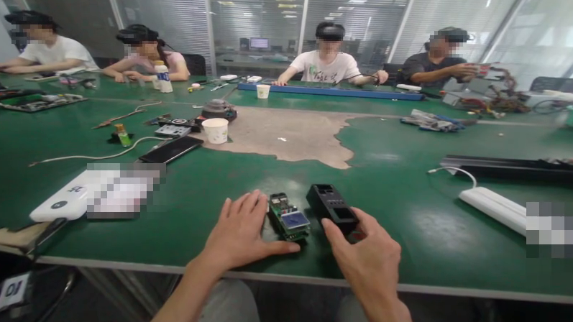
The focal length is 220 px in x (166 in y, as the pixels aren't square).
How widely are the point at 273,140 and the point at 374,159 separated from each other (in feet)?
1.027

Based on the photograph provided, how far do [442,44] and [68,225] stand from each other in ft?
7.333

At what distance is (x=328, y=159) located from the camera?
2.091 ft

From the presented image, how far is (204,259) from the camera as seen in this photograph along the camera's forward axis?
0.305 meters

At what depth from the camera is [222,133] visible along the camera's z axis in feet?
2.109

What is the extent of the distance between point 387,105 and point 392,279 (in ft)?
4.565

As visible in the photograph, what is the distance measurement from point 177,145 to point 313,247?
0.493 meters

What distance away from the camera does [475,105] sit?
4.024 feet

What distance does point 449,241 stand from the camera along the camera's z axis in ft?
1.428

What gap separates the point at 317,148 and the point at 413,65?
1.787 metres

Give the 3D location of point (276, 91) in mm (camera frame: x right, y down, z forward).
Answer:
(-60, -541, 1236)

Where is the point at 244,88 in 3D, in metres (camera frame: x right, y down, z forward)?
(-0.272, -0.619, 1.348)

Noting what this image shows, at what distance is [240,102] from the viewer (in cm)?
121.5

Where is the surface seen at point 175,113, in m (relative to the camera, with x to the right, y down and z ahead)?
(-0.456, -0.256, 0.864)

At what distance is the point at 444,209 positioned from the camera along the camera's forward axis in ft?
1.669

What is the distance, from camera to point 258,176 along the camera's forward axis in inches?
21.28

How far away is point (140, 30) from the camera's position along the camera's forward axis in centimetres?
126.2
